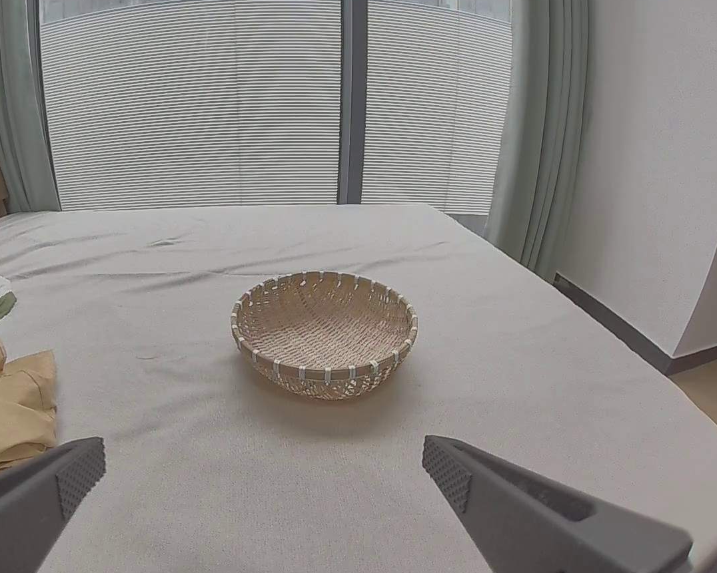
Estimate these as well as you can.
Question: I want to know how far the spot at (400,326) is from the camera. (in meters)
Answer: 0.559 meters

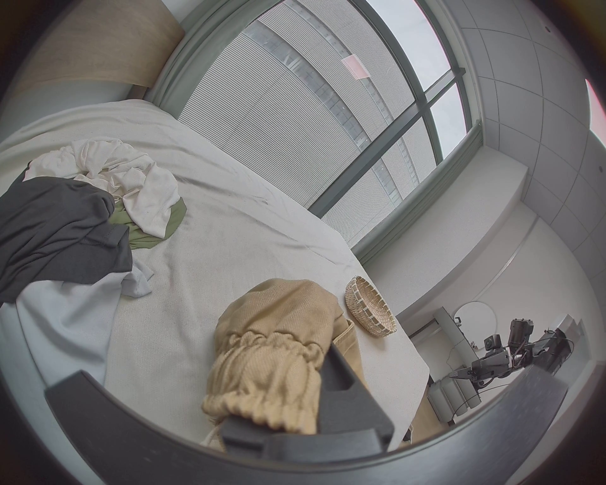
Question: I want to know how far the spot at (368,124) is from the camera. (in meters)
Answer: 1.180 meters

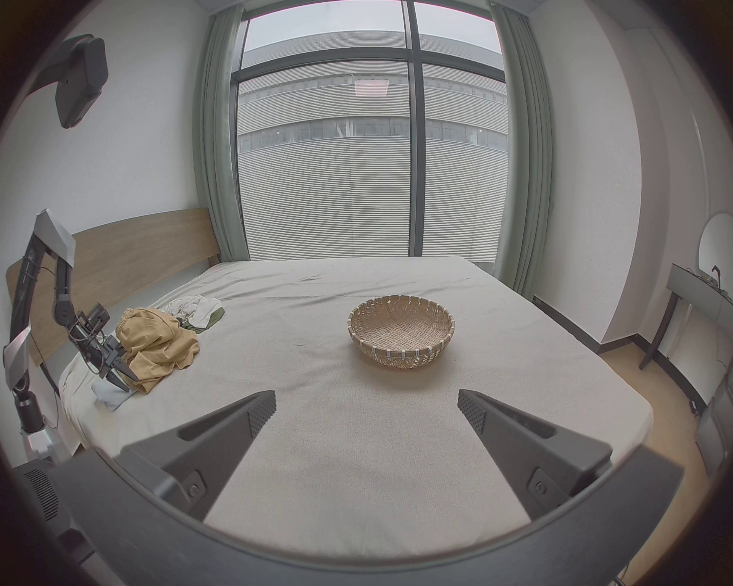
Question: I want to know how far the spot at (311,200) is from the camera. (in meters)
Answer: 1.391 meters

